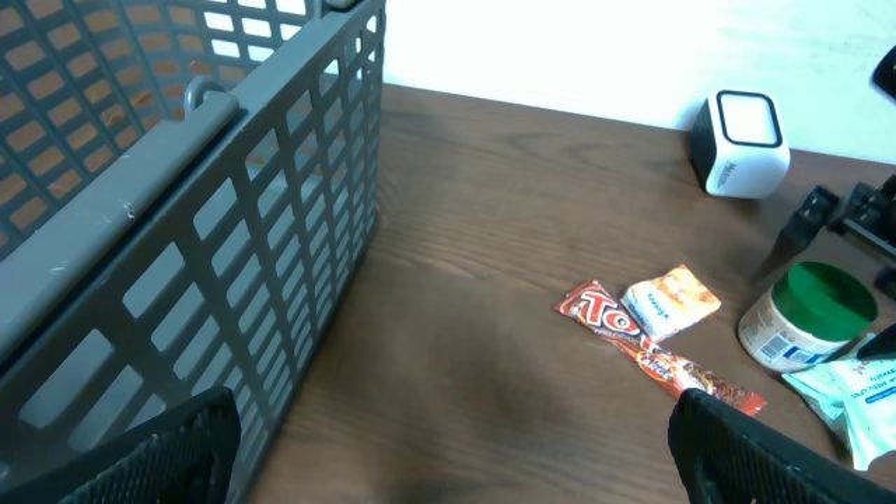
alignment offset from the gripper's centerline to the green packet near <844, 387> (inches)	12.7 right, then 7.4 down
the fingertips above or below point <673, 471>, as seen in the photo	above
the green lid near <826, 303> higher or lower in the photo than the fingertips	higher
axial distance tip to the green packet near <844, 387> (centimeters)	21.2
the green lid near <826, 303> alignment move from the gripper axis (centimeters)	29.3 right, then 11.8 down
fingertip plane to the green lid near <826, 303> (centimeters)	22.8
